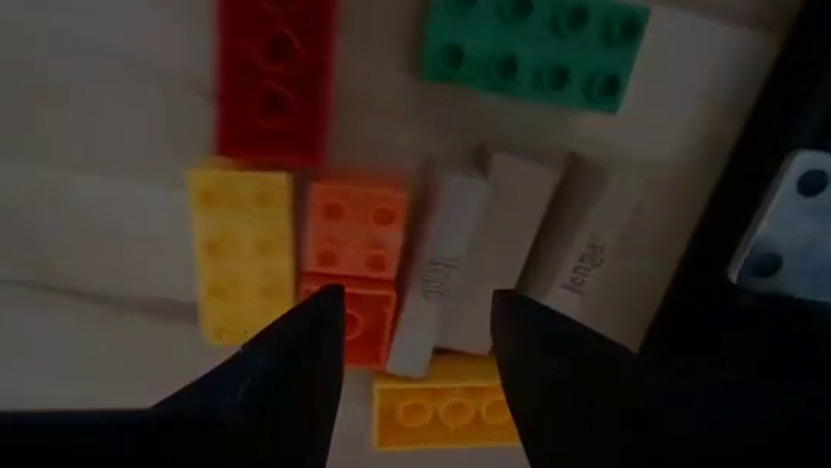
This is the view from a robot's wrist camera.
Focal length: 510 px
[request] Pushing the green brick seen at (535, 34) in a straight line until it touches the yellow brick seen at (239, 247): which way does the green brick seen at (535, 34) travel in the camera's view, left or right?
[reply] left
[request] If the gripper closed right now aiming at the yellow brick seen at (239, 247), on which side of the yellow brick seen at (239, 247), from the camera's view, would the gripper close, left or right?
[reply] right
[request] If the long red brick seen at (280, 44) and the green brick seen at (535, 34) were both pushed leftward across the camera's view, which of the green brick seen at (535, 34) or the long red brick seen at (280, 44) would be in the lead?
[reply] the long red brick
